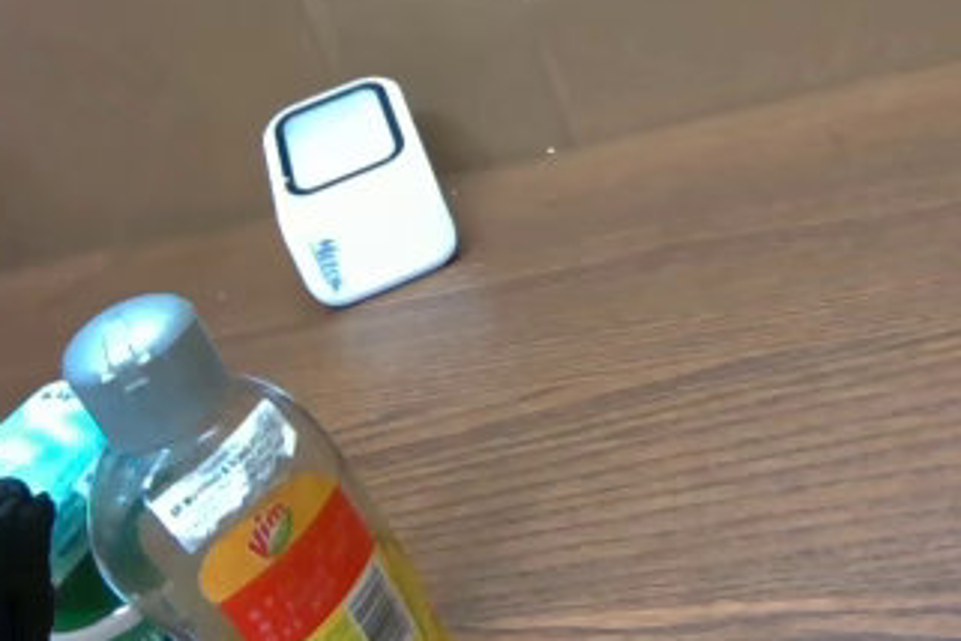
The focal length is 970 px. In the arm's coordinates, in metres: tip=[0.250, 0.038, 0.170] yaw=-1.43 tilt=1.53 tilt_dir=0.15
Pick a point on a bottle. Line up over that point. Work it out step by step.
Bottle: pixel (243, 543)
Spot straight below the gripper: below the picture
Error right in the picture ~ -0.105 m
Error up in the picture ~ 0.095 m
Picture right, in the arm's axes = (cos(yaw), sin(yaw)) = (cos(-1.43), sin(-1.43)) = (0.140, -0.990)
Picture up, in the arm's axes = (-sin(yaw), cos(yaw)) = (0.990, 0.140)
Move = error right * picture right + error up * picture up = -0.105 * (0.140, -0.990) + 0.095 * (0.990, 0.140) = (0.079, 0.117) m
Target = tip + move = (0.250, 0.038) + (0.079, 0.117) = (0.329, 0.155) m
Distance to move = sqrt(0.079**2 + 0.117**2) = 0.141 m
Lined up before the move (within 0.02 m)? 0.141 >= 0.02, so no
